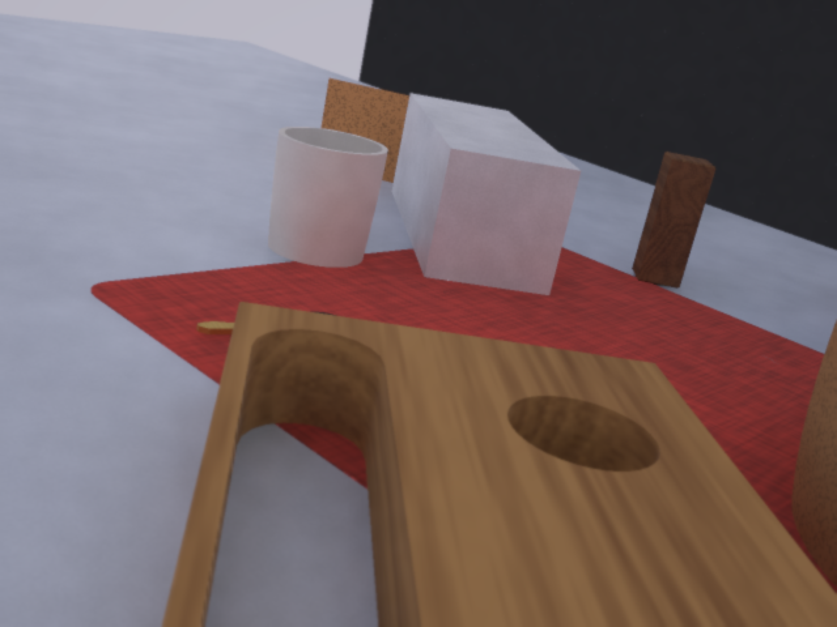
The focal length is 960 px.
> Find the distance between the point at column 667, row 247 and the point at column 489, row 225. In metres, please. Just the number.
0.10
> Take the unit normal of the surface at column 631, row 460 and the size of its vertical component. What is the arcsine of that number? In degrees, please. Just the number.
0
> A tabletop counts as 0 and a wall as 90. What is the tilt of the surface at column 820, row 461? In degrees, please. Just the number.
84
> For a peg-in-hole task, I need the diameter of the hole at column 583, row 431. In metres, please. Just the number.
0.04
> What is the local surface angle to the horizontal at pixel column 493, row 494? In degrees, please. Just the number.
0
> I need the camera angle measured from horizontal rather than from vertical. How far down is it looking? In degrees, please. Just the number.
20
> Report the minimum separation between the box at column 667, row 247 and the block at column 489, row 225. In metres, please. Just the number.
0.05
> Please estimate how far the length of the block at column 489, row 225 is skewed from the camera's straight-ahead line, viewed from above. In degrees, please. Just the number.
11
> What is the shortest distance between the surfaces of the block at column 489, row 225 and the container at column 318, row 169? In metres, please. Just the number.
0.02
